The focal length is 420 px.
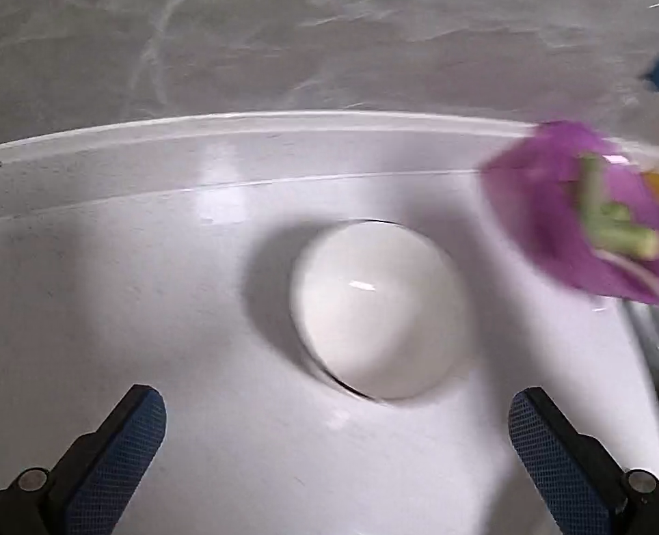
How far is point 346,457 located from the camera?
22.8 centimetres

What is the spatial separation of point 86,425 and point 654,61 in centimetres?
65.4

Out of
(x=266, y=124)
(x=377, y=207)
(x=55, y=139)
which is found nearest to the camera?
(x=55, y=139)

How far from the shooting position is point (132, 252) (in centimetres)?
24.4

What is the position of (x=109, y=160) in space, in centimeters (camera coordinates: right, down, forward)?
(-16.2, -7.9, 27.3)

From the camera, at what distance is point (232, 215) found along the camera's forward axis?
0.29m

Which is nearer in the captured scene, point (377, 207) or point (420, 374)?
point (420, 374)

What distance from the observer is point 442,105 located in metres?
0.37

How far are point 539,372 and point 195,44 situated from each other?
0.34 meters

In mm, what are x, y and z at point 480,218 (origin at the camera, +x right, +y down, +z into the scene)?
(160, -53, 427)

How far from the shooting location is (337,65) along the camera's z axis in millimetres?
290

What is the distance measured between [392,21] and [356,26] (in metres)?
0.03

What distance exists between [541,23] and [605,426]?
0.35 m

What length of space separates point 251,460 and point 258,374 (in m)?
0.05

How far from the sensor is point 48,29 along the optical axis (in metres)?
0.18

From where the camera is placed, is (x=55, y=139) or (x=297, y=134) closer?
(x=55, y=139)

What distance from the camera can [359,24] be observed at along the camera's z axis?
0.26 m

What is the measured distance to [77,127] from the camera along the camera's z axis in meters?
0.25

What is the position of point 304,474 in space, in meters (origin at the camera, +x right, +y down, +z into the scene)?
(-0.015, 0.116, 0.217)

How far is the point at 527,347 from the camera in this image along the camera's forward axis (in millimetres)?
304

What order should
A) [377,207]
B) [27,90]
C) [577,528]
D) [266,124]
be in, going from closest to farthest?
[577,528] < [27,90] < [266,124] < [377,207]

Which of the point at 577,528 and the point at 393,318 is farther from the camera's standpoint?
the point at 393,318

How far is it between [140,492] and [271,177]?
0.890 feet
